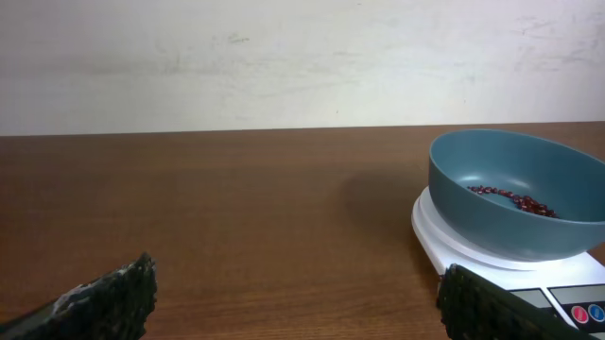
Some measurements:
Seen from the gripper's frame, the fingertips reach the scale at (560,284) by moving 23.0 centimeters right, 13.8 centimeters down and 12.8 centimeters forward.
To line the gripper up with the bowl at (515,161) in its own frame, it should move 25.0 centimeters right and 7.6 centimeters down.
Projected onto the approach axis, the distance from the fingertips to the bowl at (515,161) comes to 25.6 centimeters.
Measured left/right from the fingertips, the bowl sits 25.0 centimeters right.
